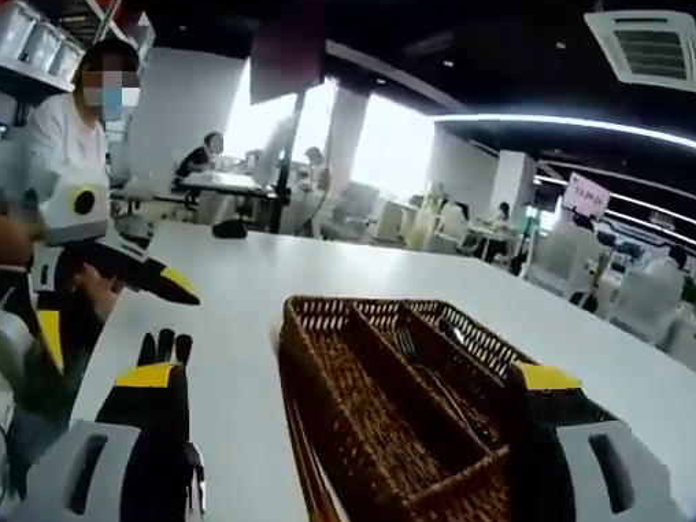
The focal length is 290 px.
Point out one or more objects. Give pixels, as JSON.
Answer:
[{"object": "fork", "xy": [410, 352]}]

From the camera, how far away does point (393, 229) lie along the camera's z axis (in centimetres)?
384.4

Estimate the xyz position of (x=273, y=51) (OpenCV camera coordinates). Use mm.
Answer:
(-259, -731, 798)

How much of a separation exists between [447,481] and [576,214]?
2.735 m

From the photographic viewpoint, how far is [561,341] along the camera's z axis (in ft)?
1.582

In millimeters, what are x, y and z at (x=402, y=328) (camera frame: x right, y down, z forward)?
(72, 90, 378)

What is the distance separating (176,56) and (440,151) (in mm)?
4461

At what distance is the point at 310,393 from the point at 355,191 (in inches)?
122.22

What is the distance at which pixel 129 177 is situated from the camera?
8.220 ft

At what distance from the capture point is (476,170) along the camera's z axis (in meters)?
4.776

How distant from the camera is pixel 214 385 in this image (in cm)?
22.4

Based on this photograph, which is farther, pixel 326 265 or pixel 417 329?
pixel 326 265

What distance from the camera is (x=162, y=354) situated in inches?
9.04

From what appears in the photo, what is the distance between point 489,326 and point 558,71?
2.817 m

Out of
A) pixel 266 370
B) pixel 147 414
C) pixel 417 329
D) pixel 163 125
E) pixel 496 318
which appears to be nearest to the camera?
pixel 147 414

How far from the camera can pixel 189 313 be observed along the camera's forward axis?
0.317m

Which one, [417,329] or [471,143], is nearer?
[417,329]

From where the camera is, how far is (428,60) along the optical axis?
8.908 ft
